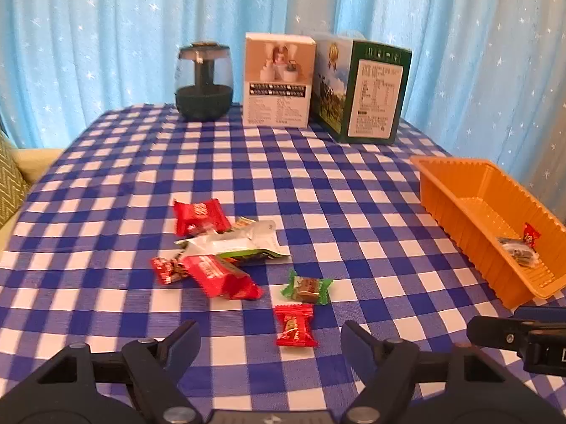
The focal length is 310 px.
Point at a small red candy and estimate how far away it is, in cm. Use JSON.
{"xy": [218, 278], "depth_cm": 24.8}
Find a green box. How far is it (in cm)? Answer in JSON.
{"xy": [360, 77], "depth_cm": 46.6}
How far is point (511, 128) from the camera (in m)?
0.739
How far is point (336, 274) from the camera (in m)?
0.313
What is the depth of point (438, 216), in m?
0.383
